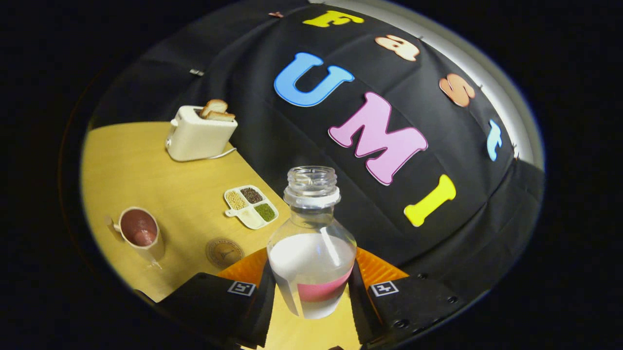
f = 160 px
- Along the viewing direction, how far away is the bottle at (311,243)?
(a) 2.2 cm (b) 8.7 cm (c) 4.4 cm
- b
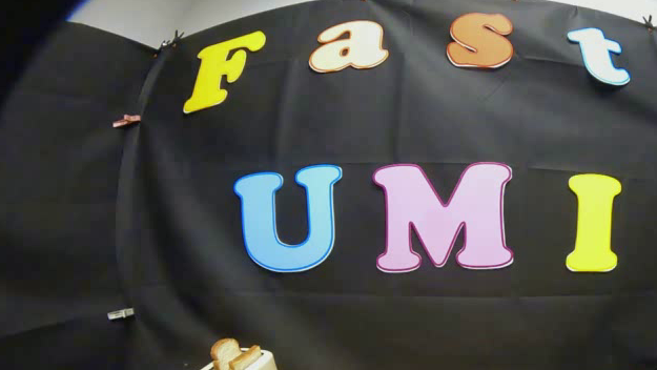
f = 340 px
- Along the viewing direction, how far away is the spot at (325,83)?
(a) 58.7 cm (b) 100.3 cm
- b
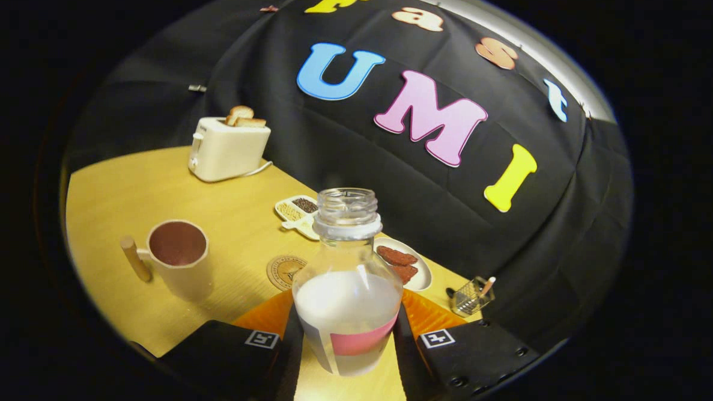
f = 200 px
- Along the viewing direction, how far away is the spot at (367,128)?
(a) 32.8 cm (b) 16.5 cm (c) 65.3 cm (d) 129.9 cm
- c
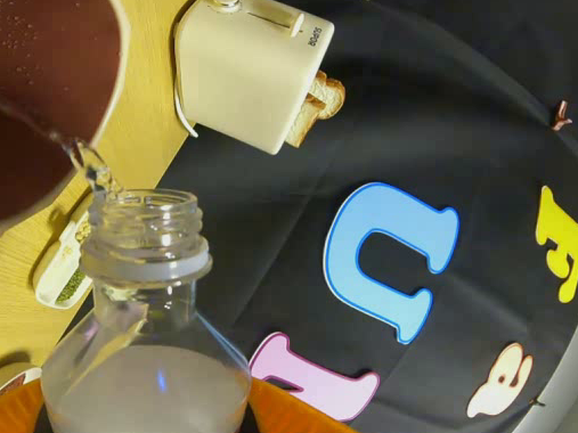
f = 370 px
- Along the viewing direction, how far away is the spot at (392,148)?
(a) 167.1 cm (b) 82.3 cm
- b
